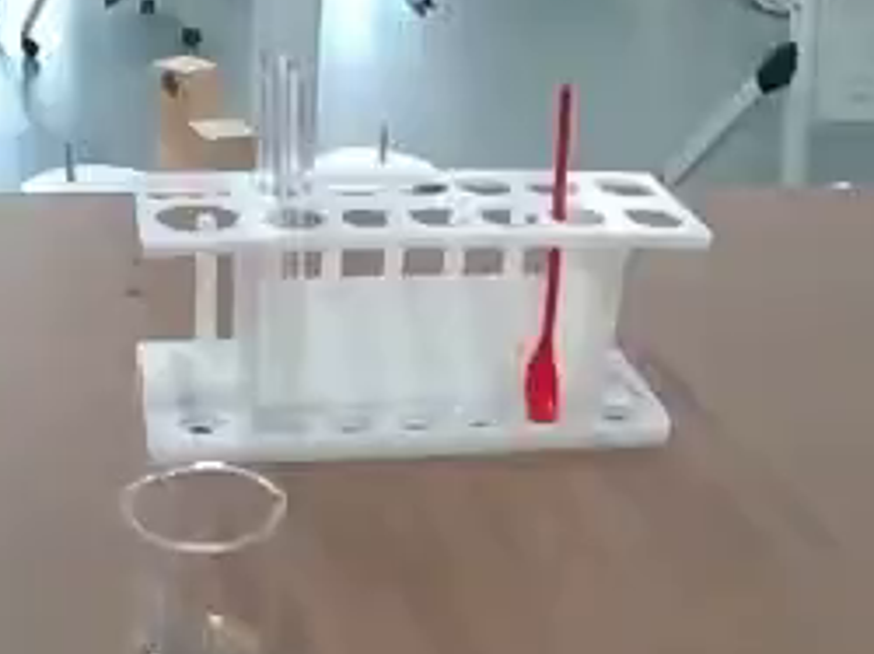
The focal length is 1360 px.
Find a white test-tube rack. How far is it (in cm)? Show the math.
Pixel: (379, 306)
Edges: (422, 180), (425, 456)
Size in pixels = sqrt((425 - 422)**2 + (456 - 180)**2) = 276 px
Real size ~ 11.1 cm
Distance = focal length * real size / size in pixels = 1360 * 11.1 / 276 = 54.7 cm
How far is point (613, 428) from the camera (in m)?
0.570
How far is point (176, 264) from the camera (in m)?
0.712
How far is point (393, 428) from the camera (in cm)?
55.9
